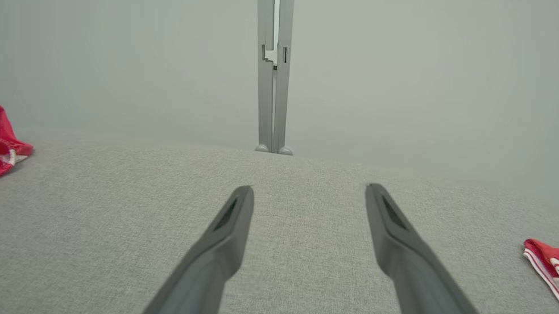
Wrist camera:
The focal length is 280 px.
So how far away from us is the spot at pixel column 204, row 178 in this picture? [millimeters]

About 393 mm.

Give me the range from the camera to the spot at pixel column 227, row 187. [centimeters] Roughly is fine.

Roughly 38 cm from the viewpoint.

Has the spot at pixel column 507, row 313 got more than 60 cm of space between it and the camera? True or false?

False.

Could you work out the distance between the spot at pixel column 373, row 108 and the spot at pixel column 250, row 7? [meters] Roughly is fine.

About 0.38 m.

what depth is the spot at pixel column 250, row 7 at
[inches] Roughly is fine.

It's roughly 26 in from the lens.

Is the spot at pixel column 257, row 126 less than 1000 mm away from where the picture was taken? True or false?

True.

